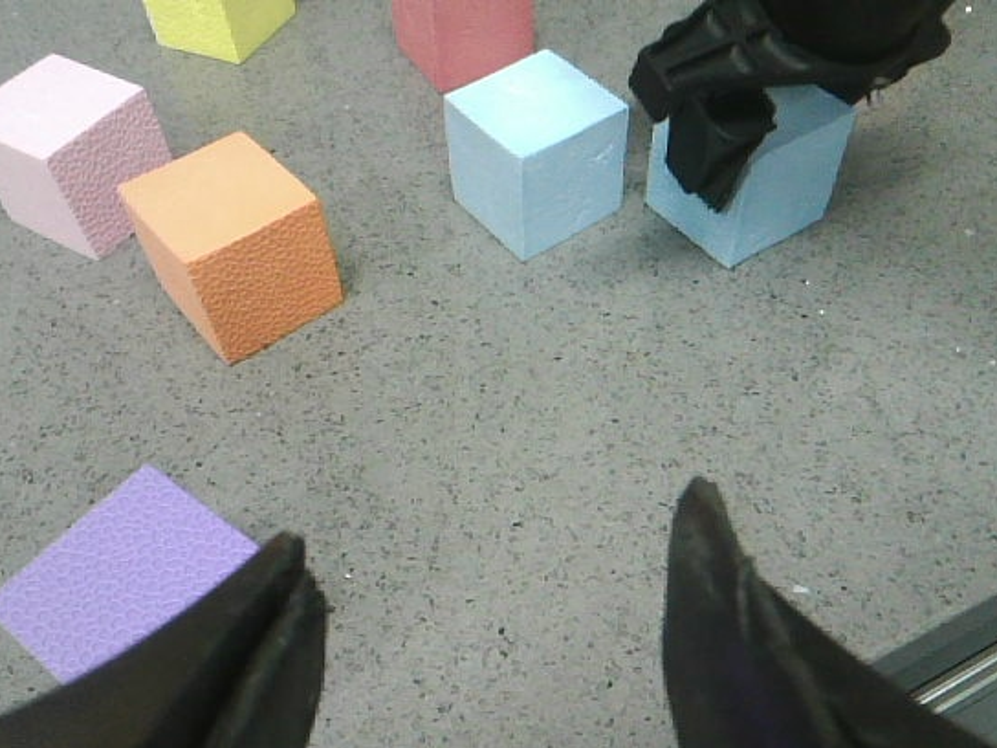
### What would you say the width of the blue block at pixel column 536, row 129 is? Tell me briefly.
About 4 inches.

